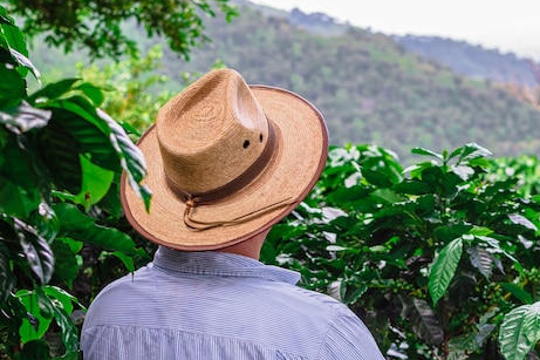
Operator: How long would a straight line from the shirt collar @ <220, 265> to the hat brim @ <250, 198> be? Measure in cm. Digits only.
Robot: 11.7
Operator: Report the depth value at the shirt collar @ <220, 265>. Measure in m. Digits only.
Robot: 1.766
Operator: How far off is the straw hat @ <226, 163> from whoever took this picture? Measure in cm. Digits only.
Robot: 180.5
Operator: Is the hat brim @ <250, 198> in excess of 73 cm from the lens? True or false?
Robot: True.
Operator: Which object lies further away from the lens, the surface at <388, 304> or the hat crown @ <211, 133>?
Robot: surface at <388, 304>
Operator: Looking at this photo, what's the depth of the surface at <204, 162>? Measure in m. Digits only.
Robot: 1.786
